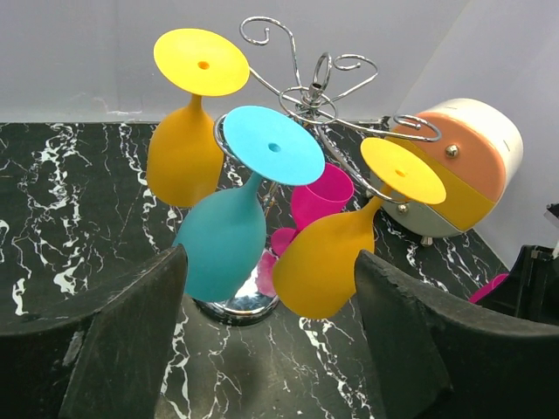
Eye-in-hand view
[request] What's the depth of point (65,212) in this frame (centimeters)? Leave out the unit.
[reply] 52.7
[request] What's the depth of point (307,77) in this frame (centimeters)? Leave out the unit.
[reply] 83.3
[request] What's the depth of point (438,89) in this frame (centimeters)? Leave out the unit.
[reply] 91.5
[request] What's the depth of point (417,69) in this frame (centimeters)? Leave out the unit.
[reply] 94.7
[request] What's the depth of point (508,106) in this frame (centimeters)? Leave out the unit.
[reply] 75.2
